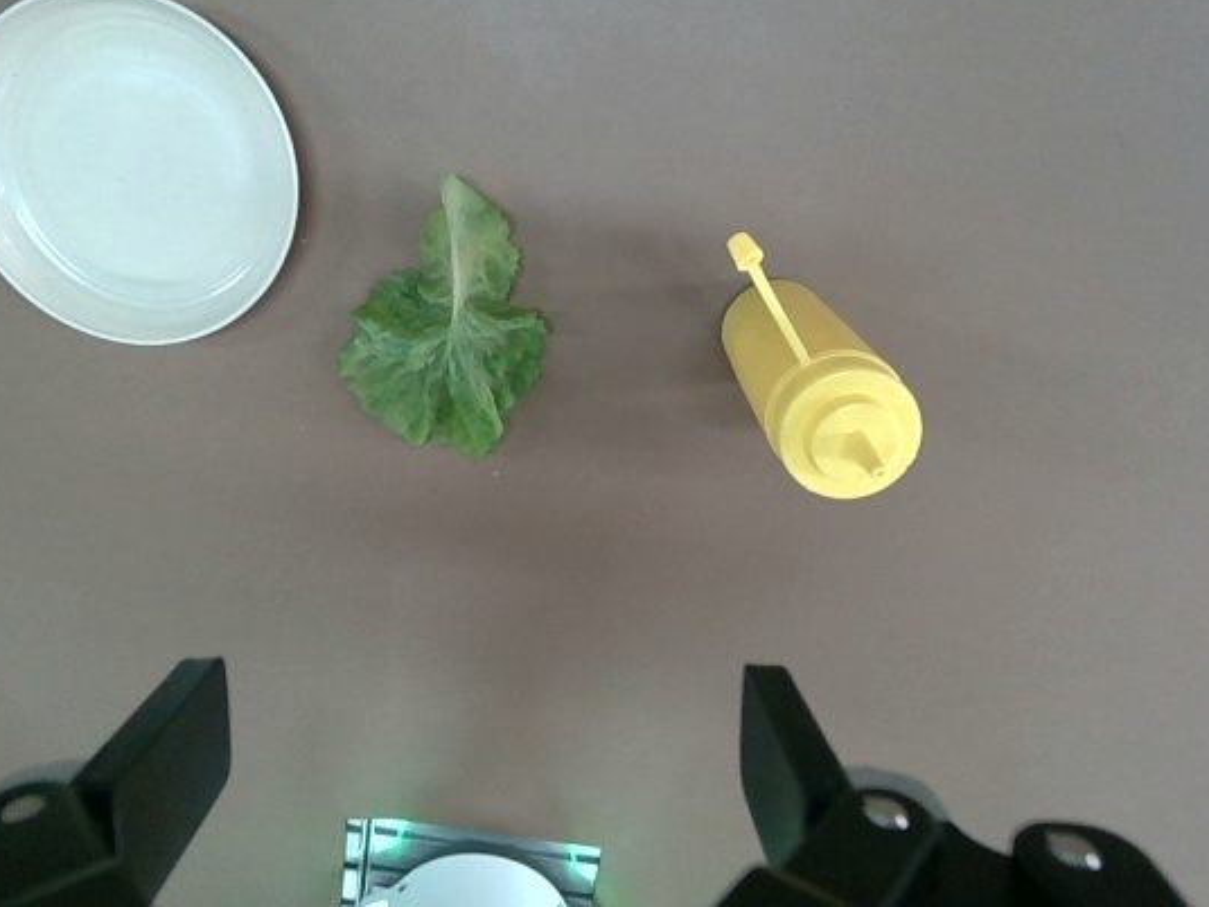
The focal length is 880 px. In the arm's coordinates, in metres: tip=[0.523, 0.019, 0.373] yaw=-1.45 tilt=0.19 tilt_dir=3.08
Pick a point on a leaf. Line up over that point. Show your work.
Leaf: at (443, 355)
Spot straight below the gripper: (548, 281)
Error right in the image ≈ -0.062 m
Error up in the image ≈ -0.041 m
Image right, in the arm's axes = (cos(yaw), sin(yaw)) = (cos(-1.45), sin(-1.45)) = (0.121, -0.993)
Image up, in the arm's axes = (-sin(yaw), cos(yaw)) = (0.993, 0.121)
Move = error right × image right + error up × image up = -0.062 × (0.121, -0.993) + (-0.041) × (0.993, 0.121) = (-0.048, 0.057) m
Target = tip + move = (0.523, 0.019) + (-0.048, 0.057) = (0.475, 0.076) m
Distance to move = √((-0.048)² + 0.057²) = 0.075 m
Lined up already (within 0.02 m)? 0.075 ≥ 0.02, so no
